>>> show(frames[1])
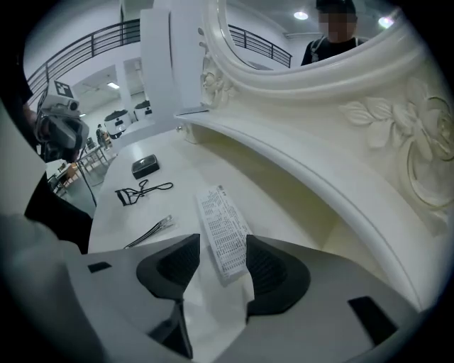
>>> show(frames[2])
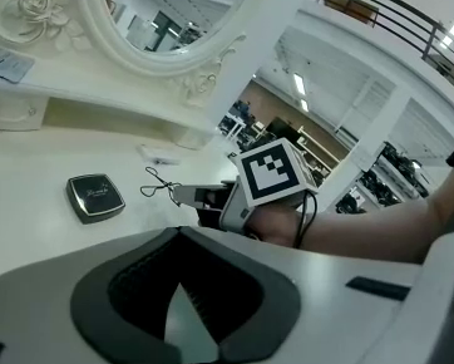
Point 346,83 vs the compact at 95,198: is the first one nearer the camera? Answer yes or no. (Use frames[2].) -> No
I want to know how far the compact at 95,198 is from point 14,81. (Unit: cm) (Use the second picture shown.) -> They're about 19.0 centimetres apart.
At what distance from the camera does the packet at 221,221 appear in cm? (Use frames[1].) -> The depth is 12.9 centimetres.
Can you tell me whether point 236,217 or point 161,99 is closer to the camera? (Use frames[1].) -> Should be point 236,217.
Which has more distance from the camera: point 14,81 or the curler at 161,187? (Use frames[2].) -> The curler at 161,187, I'd say.
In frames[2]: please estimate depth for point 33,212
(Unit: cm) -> 14.5 centimetres.
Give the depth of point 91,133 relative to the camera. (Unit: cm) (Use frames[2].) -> Approximately 30.8 centimetres.
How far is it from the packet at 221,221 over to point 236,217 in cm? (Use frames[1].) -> 1.9 centimetres
